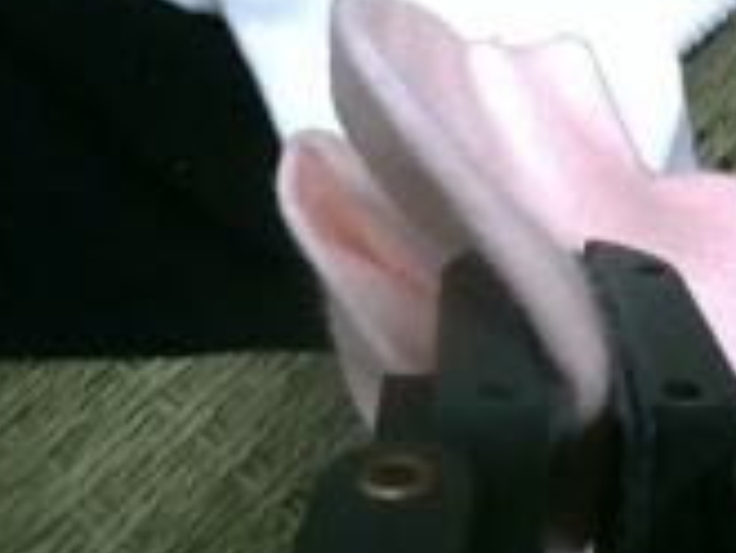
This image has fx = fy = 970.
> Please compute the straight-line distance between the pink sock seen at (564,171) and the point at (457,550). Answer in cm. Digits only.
8.4
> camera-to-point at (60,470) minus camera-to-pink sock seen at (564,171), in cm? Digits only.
5.9
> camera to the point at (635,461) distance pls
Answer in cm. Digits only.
8.0
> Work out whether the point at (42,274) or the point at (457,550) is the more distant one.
point at (42,274)
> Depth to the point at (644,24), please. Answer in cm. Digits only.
19.0
